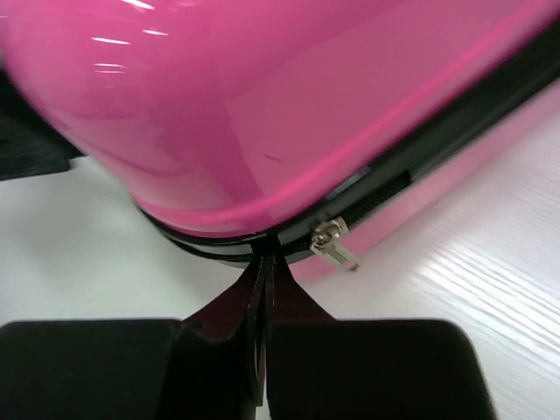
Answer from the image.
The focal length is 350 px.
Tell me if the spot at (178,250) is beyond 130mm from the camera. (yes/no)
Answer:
yes
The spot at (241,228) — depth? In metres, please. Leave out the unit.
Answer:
0.146
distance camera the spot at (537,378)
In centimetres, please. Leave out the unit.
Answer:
20.2
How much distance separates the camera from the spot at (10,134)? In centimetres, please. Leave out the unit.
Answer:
19.7
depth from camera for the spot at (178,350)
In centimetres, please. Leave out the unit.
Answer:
3.4
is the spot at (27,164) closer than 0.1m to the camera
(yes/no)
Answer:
no
